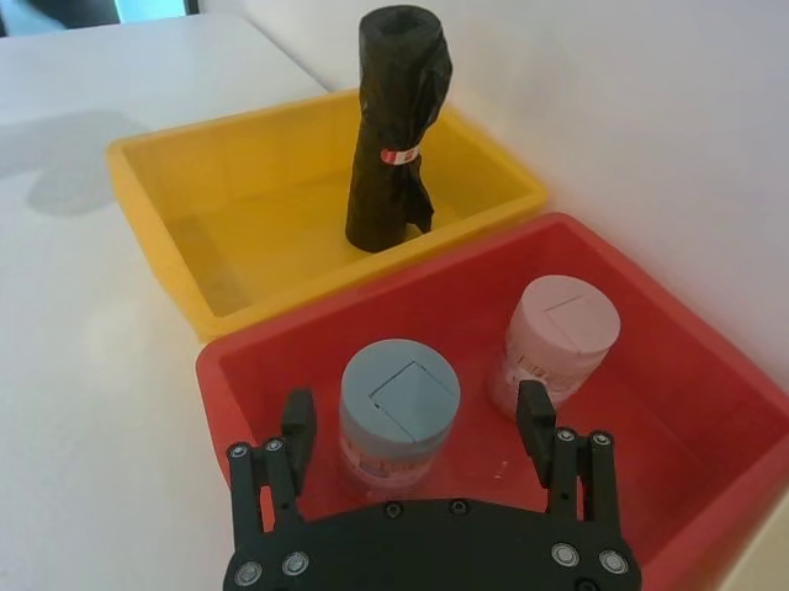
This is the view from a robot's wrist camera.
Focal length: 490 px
The width of the blue-lidded jar is 4.6 cm.
Looking through the camera, the blue-lidded jar is about 19.3 cm away.
